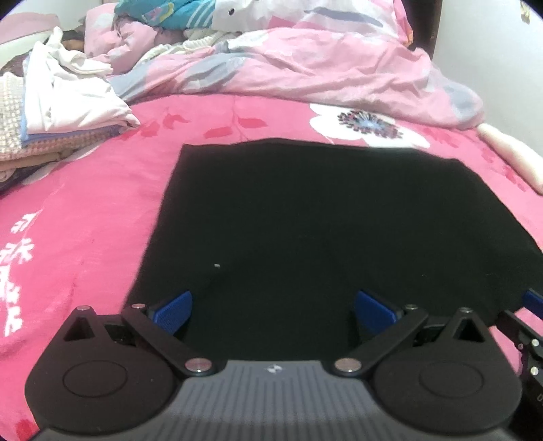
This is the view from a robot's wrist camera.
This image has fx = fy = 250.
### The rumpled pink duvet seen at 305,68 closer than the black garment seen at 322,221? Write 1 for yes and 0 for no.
0

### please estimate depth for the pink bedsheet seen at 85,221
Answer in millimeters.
I'd estimate 209 mm.

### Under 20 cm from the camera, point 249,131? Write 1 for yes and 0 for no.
0

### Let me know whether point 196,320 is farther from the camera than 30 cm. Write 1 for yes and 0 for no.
0

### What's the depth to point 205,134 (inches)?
Estimated at 14.2 in.

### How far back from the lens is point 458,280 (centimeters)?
It's 18.0 cm away.

